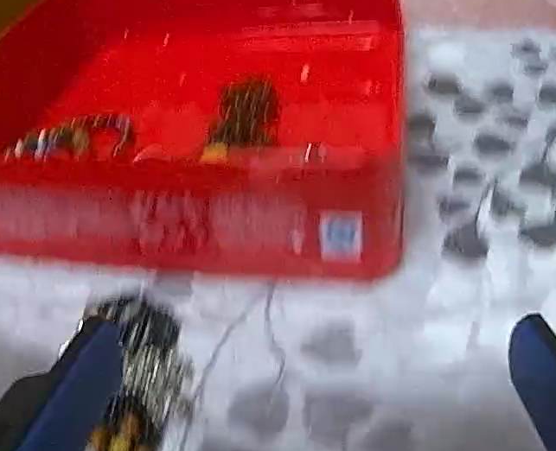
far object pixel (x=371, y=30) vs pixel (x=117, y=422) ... Pixel (x=371, y=30)
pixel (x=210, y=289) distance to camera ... 22.5 centimeters
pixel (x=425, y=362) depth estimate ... 18.7 centimeters
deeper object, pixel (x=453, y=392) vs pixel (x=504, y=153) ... Pixel (x=504, y=153)
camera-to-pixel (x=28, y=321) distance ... 22.5 centimeters
